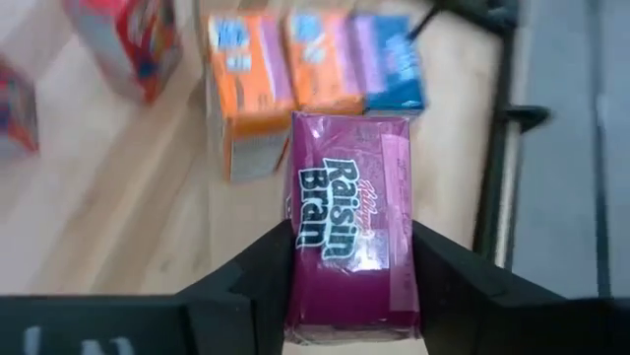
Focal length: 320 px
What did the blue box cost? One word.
Unknown
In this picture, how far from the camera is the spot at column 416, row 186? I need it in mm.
371 mm
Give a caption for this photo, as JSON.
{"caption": "A gripper holding a small purple Raisin Bran box above a wooden surface, with other small boxes nearby"}
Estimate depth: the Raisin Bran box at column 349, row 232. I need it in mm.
89 mm
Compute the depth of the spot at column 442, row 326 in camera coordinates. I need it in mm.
76 mm
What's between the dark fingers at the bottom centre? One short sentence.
It is a small purple box of Raisin Bran cereal.
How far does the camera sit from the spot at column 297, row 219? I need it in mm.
90 mm
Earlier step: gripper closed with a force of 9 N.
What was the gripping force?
It was 9 N.
